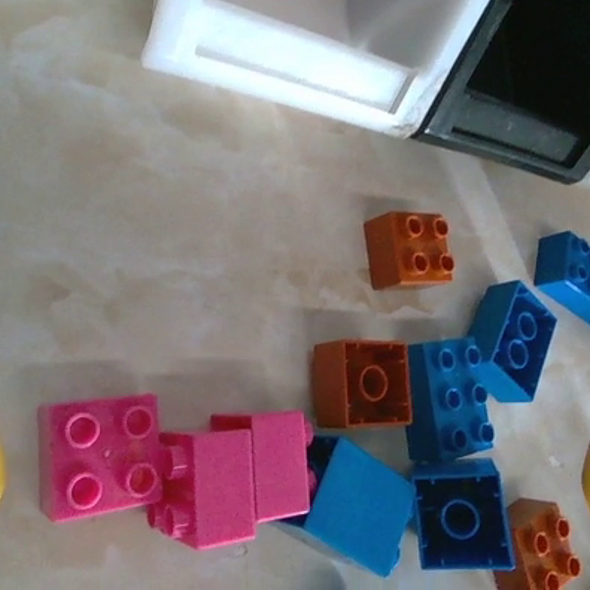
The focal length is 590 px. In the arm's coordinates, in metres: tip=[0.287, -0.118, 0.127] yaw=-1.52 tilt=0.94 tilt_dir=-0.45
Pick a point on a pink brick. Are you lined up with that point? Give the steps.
Pink brick: at (100, 452)
Where the gripper would land if lowered vertically: (112, 443)
Error right in the picture ~ -0.003 m
Error up in the picture ~ -0.003 m
Picture right, in the arm's axes = (cos(yaw), sin(yaw)) = (cos(-1.52), sin(-1.52)) = (0.051, -0.999)
Picture up, in the arm's axes = (-sin(yaw), cos(yaw)) = (0.999, 0.051)
Move = error right * picture right + error up * picture up = -0.003 * (0.051, -0.999) + (-0.003) * (0.999, 0.051) = (-0.003, 0.003) m
New position = tip + move = (0.287, -0.118) + (-0.003, 0.003) = (0.284, -0.115) m
Distance to move = sqrt((-0.003)**2 + 0.003**2) = 0.004 m
Lined up (within 0.02 m)? 0.004 < 0.02, so yes
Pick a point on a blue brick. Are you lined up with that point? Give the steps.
Blue brick: at (462, 523)
Where the gripper would land if lowered vertically: (112, 443)
Error right in the picture ~ 0.123 m
Error up in the picture ~ -0.027 m
Picture right, in the arm's axes = (cos(yaw), sin(yaw)) = (cos(-1.52), sin(-1.52)) = (0.051, -0.999)
Picture up, in the arm's axes = (-sin(yaw), cos(yaw)) = (0.999, 0.051)
Move = error right * picture right + error up * picture up = 0.123 * (0.051, -0.999) + (-0.027) * (0.999, 0.051) = (-0.021, -0.124) m
New position = tip + move = (0.287, -0.118) + (-0.021, -0.124) = (0.266, -0.242) m
Distance to move = sqrt((-0.021)**2 + (-0.124)**2) = 0.126 m
Lined up (within 0.02 m)? 0.126 >= 0.02, so no
